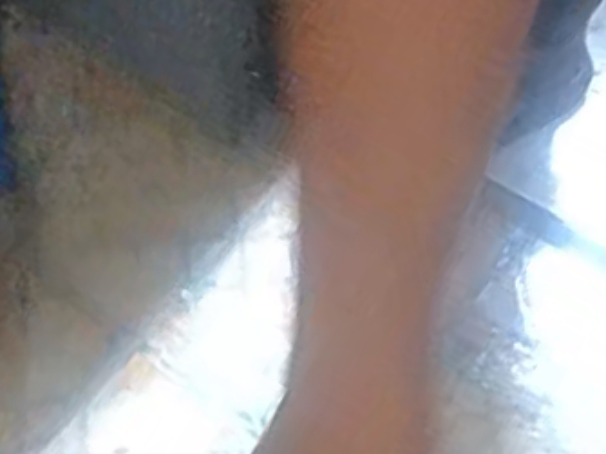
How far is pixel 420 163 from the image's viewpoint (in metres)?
0.36

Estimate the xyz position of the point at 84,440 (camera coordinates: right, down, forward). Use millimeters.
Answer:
(-179, 174, 836)

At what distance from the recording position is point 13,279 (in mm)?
930

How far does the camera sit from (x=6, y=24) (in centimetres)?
107.2

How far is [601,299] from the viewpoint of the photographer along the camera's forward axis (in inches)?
34.74

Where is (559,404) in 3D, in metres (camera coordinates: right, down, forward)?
(0.206, 0.143, 0.835)

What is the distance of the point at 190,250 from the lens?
936 millimetres

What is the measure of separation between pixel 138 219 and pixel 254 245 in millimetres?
119

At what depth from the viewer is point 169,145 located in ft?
3.27

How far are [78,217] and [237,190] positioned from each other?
0.498 feet

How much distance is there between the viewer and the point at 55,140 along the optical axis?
1.01 meters

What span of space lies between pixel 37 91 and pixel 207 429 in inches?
15.87

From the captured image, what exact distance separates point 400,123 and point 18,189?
2.291 feet

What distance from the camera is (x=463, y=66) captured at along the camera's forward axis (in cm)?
35.3

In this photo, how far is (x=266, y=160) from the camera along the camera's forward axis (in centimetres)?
96.9

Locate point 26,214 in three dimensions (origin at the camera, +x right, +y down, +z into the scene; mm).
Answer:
(-259, -11, 971)
